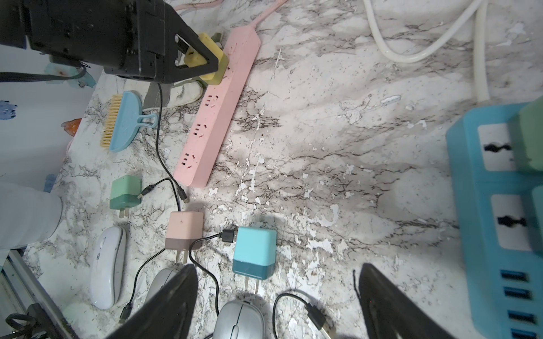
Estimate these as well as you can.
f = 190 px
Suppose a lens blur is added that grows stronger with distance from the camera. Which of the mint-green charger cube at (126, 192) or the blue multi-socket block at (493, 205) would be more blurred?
the mint-green charger cube

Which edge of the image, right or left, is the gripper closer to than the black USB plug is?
right

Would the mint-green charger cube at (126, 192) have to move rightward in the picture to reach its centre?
yes

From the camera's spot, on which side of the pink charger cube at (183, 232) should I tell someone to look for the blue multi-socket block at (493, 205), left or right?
right

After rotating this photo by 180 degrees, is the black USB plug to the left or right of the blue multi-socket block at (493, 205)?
right

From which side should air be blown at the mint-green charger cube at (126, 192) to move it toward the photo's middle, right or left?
left

